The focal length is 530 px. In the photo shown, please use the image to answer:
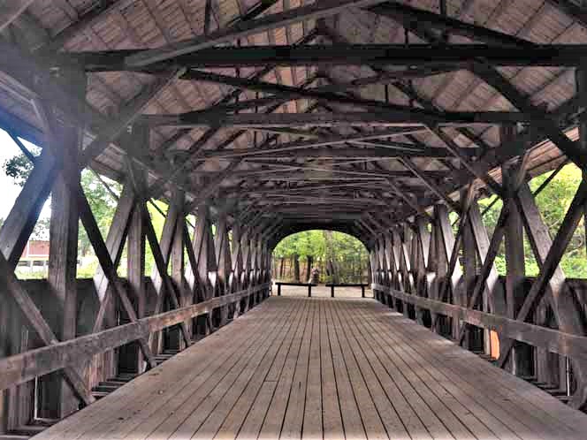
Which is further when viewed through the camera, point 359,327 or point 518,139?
point 359,327

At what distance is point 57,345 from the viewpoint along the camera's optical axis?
3.75m

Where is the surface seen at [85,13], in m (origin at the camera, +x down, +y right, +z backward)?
(-1.53, -1.54, -3.94)

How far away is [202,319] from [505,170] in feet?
18.4

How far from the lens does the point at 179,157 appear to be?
24.5 ft

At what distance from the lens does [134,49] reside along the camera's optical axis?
13.0 ft

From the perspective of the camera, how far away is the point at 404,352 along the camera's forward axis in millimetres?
6942

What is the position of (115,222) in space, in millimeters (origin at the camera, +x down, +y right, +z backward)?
(23, -1826, -5458)

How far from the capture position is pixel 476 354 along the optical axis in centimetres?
680

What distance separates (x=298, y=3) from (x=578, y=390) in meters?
4.86

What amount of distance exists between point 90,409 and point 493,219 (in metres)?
23.7

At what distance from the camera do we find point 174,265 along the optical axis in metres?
7.59

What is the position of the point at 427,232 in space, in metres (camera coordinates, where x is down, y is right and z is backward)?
(0.27, 2.85, -11.28)

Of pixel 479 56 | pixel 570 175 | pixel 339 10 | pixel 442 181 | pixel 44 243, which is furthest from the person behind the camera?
pixel 44 243

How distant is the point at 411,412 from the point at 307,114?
3.18 m

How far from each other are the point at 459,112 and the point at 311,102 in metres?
4.05

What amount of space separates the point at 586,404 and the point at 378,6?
3588 mm

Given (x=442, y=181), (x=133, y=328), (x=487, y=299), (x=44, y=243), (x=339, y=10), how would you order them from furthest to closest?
(x=44, y=243)
(x=442, y=181)
(x=487, y=299)
(x=133, y=328)
(x=339, y=10)

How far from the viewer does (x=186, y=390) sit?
4.66 m

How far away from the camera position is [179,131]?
7.18m

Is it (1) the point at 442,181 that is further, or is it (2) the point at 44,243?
(2) the point at 44,243

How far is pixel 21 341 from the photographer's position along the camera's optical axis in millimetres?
3695

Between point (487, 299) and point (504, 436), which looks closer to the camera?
point (504, 436)
